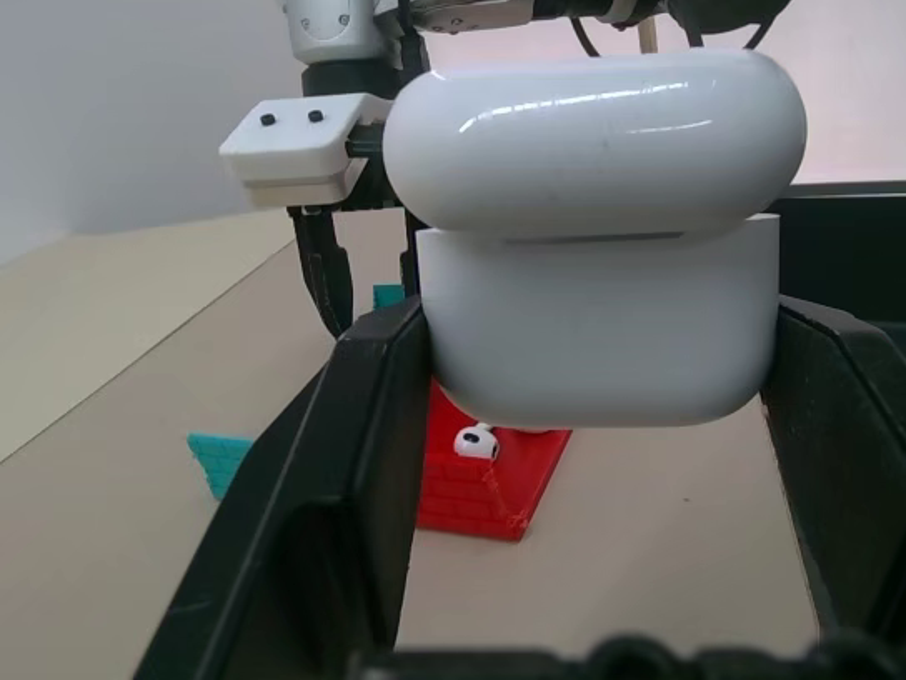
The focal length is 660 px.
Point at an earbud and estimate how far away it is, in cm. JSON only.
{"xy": [475, 442], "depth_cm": 24.9}
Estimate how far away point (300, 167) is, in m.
0.231
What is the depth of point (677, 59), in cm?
7.4
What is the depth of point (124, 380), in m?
0.371
